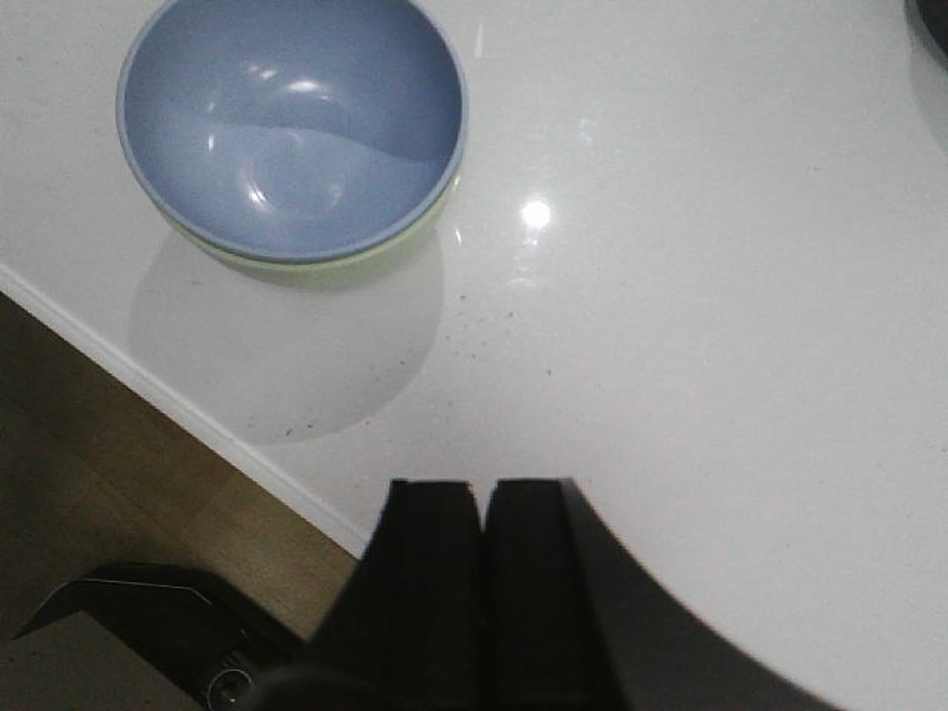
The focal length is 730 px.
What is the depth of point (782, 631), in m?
0.289
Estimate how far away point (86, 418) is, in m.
1.083
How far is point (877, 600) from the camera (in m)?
0.295
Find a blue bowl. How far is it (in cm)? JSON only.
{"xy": [291, 129], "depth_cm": 34.5}
